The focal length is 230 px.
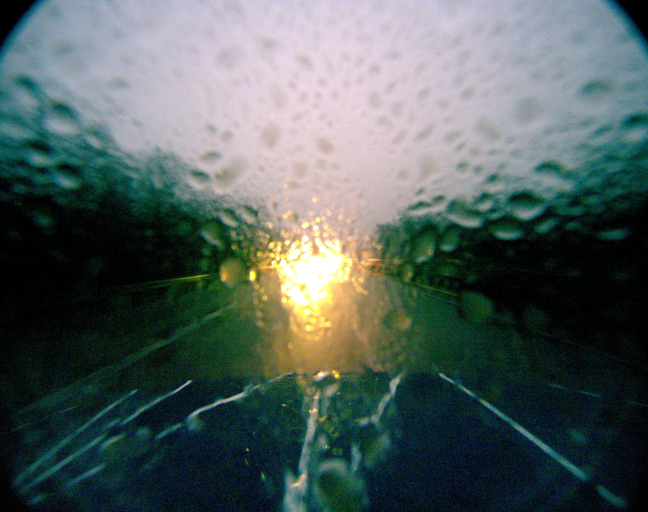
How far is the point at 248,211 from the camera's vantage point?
70.3 m

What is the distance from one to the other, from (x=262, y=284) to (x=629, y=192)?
128ft

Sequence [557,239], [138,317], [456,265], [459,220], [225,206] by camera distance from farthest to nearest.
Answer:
[459,220] → [225,206] → [557,239] → [456,265] → [138,317]

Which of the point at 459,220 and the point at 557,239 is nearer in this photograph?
the point at 557,239

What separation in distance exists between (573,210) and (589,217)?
10.2 meters

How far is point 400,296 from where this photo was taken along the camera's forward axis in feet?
31.8

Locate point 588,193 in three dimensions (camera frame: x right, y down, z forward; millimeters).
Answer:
(34984, -8613, 30270)

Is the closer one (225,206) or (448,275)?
(448,275)

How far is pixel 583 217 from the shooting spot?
1083 inches

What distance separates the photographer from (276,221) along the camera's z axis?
2787 inches

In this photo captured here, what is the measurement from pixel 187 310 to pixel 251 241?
227ft

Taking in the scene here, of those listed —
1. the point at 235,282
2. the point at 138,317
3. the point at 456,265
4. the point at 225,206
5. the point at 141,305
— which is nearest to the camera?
the point at 138,317

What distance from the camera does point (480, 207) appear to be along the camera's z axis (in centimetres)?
4811

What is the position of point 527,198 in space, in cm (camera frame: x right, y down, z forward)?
(3926, -1159, 4425)

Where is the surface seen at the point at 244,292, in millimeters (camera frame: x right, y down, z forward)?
(-4332, 1798, 12200)

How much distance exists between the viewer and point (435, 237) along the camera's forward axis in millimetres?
71559

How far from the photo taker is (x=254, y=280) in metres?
18.6

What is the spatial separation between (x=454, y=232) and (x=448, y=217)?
22.8ft

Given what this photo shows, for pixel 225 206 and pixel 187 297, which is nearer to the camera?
pixel 187 297

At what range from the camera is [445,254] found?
57.6m

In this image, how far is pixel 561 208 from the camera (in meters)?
34.8

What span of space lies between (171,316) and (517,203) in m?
56.5

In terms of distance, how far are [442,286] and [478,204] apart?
5021cm
